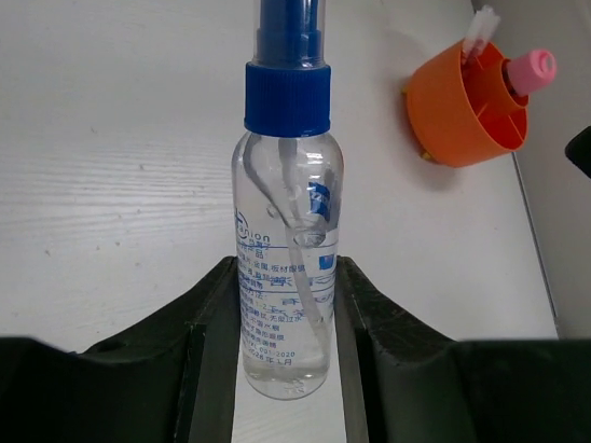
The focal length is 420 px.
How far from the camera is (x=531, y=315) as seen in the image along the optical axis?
62.3cm

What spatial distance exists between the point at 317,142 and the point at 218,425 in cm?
7.3

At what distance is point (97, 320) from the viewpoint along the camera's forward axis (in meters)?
0.282

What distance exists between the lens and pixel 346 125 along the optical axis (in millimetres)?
468

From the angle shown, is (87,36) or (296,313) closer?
(296,313)

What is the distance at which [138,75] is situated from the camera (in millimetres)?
336

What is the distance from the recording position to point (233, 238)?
35.5 cm

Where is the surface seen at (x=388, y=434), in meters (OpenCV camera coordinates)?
(0.014, 0.032, 0.063)

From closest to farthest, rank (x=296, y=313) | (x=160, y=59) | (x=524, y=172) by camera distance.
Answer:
(x=296, y=313) < (x=160, y=59) < (x=524, y=172)

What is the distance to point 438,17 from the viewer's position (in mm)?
650

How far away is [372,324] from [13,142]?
0.933ft

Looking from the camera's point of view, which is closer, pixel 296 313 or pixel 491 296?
pixel 296 313

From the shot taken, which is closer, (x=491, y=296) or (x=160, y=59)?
(x=160, y=59)

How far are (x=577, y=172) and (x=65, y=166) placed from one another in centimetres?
74.8

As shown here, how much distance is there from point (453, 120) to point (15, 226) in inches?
16.76

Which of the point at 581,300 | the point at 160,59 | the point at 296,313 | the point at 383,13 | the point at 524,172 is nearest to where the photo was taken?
the point at 296,313

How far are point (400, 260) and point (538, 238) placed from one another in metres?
0.411

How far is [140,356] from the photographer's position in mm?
63

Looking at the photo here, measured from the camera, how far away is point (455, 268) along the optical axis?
0.533m

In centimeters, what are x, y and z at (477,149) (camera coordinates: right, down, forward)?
(21.3, -8.5, 48.5)

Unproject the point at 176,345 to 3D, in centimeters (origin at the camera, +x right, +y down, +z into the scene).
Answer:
(-2.0, 2.1, 7.3)

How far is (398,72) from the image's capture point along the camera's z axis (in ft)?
1.805
